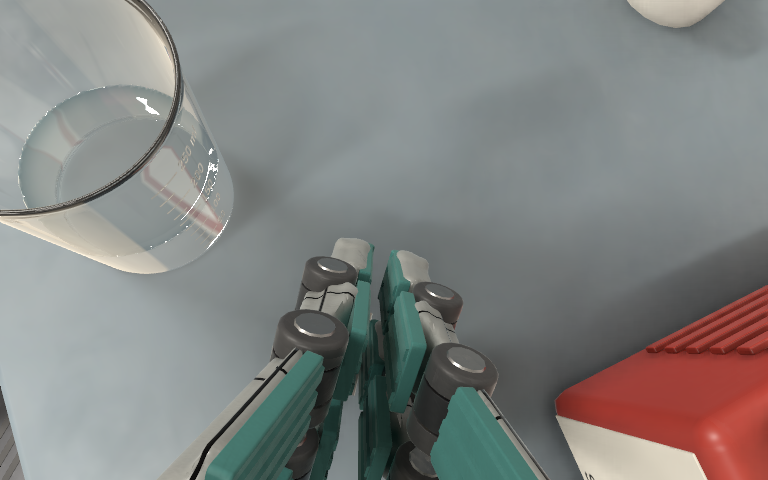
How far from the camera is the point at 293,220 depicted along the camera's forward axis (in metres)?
0.210

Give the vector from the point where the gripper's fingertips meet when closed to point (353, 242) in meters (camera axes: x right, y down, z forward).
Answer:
(-0.004, -0.029, 0.002)

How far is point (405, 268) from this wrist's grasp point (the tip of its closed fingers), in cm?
2.5

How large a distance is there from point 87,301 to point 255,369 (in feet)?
0.247

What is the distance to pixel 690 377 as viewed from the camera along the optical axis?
155 mm

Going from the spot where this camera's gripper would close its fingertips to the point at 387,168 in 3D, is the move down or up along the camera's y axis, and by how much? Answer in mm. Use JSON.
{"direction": "up", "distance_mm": 65}

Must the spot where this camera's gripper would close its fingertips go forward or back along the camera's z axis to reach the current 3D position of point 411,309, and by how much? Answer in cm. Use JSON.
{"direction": "back", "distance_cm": 3.1}

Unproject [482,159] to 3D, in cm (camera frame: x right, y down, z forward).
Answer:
(5.1, -4.2, 23.4)

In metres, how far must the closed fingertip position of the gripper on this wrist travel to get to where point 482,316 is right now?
0.087

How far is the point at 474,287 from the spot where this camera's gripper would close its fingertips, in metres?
0.087

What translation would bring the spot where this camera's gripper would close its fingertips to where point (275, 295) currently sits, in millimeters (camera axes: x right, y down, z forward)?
(-43, -5, 55)

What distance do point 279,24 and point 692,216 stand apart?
0.803 feet

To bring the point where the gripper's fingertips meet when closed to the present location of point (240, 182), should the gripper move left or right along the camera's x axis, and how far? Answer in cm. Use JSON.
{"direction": "left", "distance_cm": 6.1}

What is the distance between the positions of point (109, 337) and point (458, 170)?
0.176 m

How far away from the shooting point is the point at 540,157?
0.239 meters

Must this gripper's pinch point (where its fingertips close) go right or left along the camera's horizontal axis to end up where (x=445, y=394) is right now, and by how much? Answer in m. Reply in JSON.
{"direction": "right", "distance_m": 0.019}

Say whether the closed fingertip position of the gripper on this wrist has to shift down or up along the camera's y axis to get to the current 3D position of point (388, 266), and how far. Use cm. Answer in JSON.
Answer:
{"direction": "up", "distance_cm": 2.1}

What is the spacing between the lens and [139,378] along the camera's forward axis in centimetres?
18.5

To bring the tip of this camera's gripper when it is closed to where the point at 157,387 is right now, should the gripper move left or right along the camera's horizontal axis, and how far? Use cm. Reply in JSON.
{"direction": "left", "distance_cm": 8.7}

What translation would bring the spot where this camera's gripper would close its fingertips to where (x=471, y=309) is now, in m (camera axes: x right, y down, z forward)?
(0.048, 0.004, 0.068)
